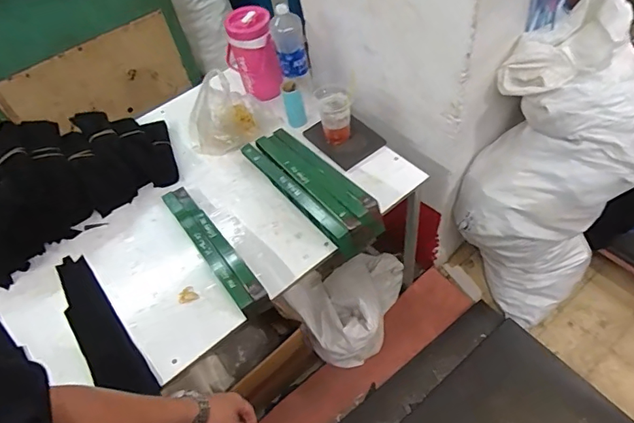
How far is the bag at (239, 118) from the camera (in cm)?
135.6
